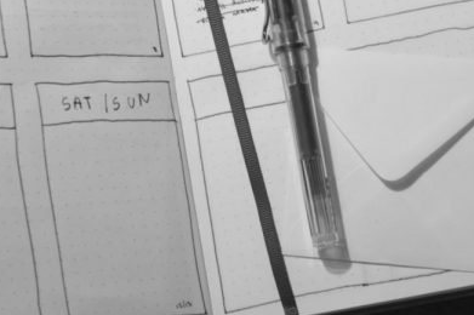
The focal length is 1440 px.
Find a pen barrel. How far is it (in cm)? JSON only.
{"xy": [310, 149], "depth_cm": 52.1}
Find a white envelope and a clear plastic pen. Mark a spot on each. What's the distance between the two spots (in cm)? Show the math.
White envelope: at (411, 155), depth ~ 52.1 cm
Clear plastic pen: at (291, 47), depth ~ 52.1 cm
Offset in the image plane ~ 5.9 cm
Depth offset = 52.1 - 52.1 = 0.0 cm
Distance = sqrt(offset in the image plane**2 + depth offset**2) = sqrt(5.9**2 + 0.0**2) = 5.9 cm
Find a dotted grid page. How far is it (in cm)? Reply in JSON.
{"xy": [358, 1], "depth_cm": 52.9}
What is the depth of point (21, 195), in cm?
50.8
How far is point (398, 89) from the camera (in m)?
0.525
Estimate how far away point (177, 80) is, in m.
0.529
